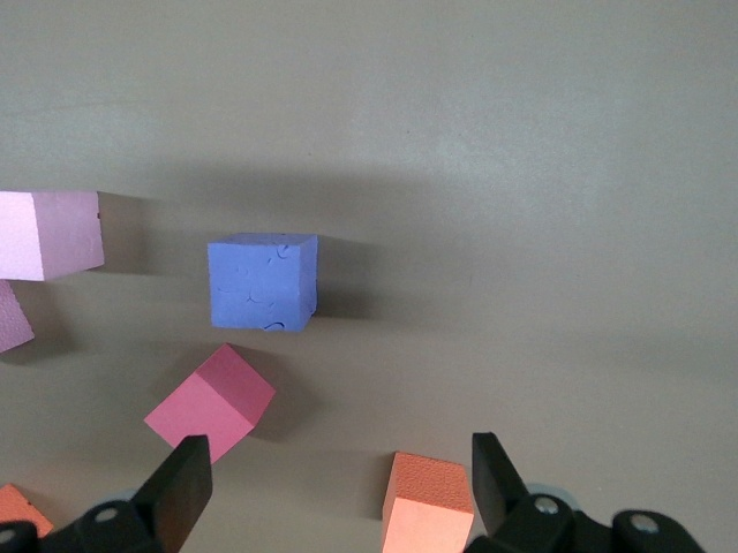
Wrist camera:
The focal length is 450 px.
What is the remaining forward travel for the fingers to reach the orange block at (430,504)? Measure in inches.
Approximately 5.9 in.

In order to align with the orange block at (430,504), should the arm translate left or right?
Right.

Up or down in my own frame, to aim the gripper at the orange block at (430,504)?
Down.

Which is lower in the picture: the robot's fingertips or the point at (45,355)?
The robot's fingertips.

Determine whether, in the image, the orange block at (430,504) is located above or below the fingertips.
Below.

